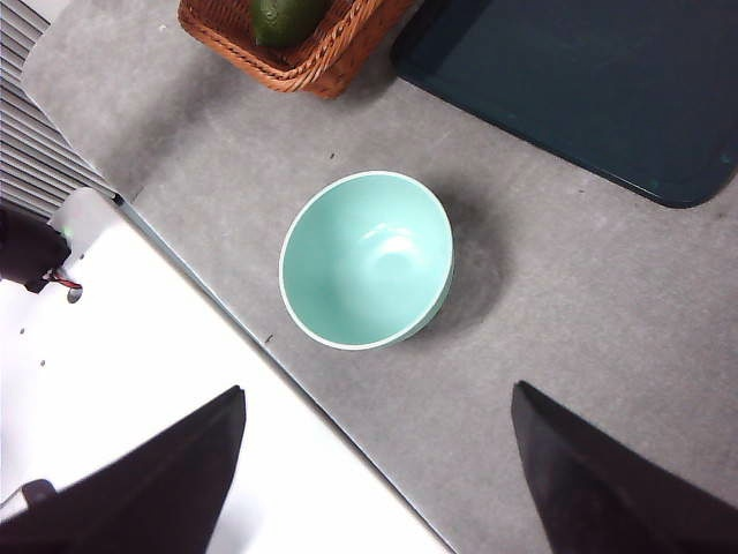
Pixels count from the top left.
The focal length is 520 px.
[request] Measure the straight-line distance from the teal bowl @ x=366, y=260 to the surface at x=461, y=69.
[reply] Around 16.7 centimeters.
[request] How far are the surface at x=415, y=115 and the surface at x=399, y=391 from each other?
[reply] They're about 21.5 centimeters apart.
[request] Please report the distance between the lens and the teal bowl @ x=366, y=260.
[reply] That's 38.4 centimeters.
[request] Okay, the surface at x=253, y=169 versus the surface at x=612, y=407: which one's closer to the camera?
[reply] The closer one is the surface at x=612, y=407.
